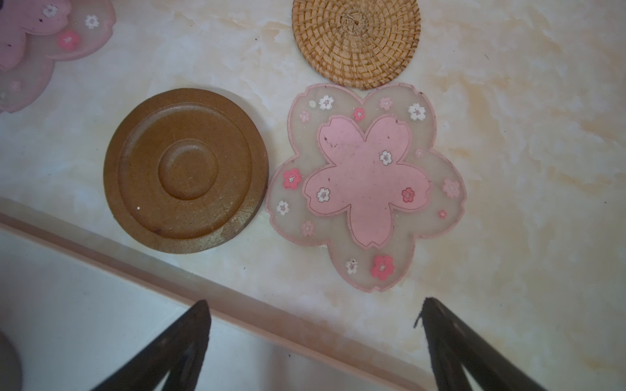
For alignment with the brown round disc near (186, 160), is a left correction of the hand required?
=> Yes
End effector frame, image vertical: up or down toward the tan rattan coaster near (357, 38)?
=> Up
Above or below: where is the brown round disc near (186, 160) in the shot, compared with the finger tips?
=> Above
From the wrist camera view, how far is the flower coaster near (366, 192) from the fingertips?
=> About 9.8 cm
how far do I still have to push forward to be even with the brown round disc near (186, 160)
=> About 8.8 cm
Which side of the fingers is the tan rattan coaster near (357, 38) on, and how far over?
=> 3.4 cm to the right
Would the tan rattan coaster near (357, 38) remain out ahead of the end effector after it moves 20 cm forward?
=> No
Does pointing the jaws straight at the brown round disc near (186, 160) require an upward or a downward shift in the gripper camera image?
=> Up
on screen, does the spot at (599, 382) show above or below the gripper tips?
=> Below
